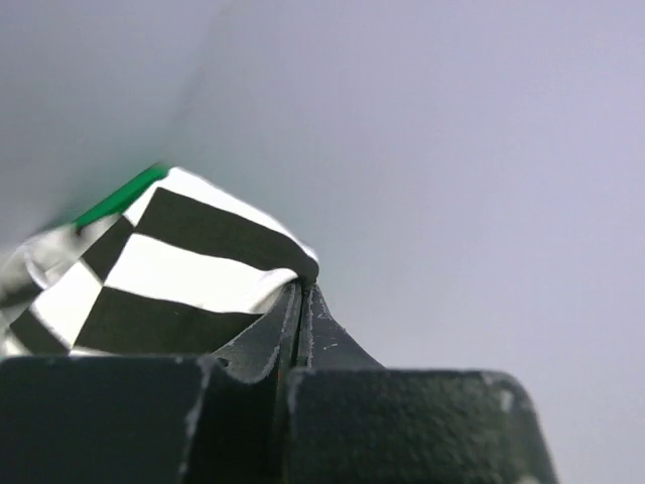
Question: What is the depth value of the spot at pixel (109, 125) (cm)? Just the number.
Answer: 34.2

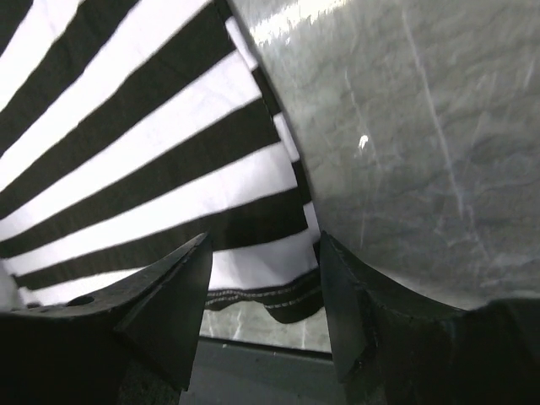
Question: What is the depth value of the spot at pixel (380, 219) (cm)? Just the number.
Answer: 13.2

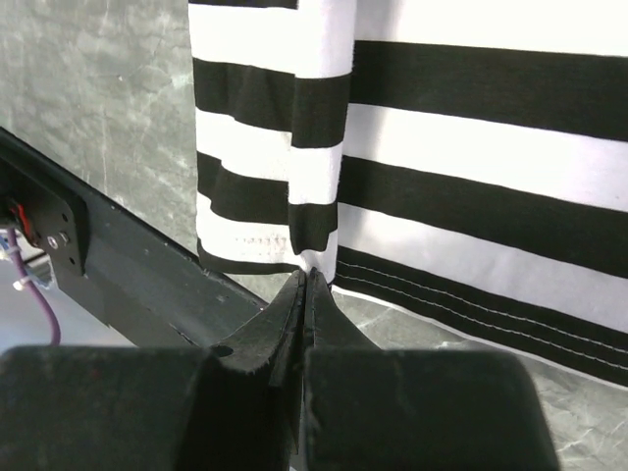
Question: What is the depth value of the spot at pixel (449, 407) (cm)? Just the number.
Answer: 3.1

